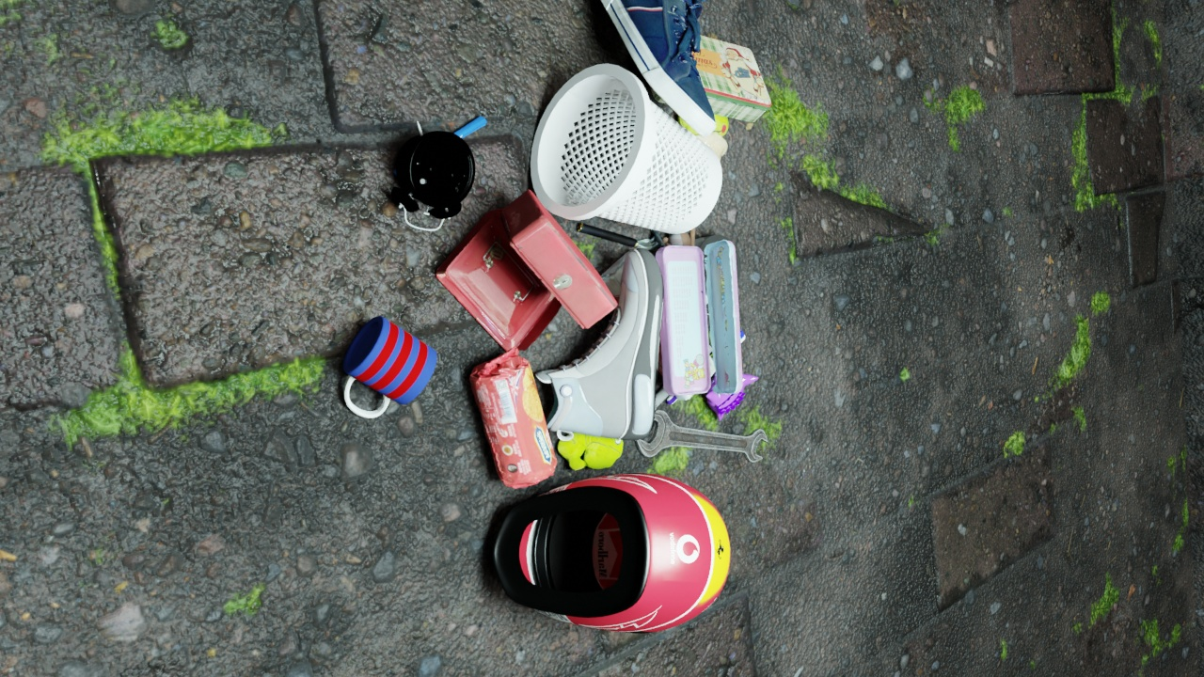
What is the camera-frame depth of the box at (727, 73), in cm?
125.1
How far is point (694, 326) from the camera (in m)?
1.15
